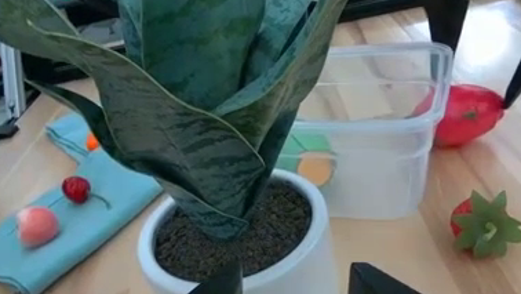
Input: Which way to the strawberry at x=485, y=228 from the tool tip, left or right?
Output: Right.
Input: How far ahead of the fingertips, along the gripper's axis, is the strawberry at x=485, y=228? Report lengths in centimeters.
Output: About 14.2 cm.
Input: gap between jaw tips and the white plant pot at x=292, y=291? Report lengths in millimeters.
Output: About 89 mm.
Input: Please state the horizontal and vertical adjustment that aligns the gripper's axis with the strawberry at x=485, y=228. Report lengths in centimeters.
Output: Right 12.0 cm, down 4.9 cm.
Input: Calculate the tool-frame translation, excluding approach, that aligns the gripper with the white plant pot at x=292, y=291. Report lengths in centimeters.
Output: Right 0.4 cm, down 4.9 cm.
